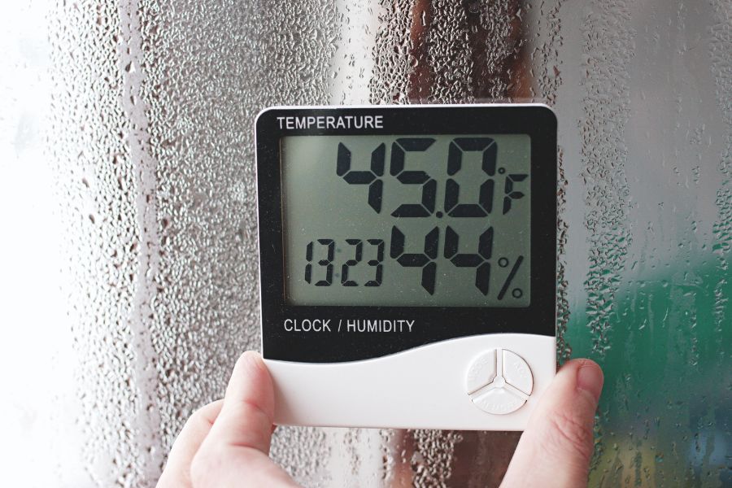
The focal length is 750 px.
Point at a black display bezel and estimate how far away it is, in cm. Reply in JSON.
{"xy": [421, 315], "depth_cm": 25.5}
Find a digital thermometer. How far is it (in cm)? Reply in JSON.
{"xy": [407, 263], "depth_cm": 25.4}
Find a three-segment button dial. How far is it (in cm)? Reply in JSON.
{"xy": [498, 381], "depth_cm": 25.1}
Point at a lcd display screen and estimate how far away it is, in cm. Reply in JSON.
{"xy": [407, 220], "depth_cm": 25.2}
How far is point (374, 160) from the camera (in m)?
0.253
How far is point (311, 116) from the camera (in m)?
0.253
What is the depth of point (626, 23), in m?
0.284
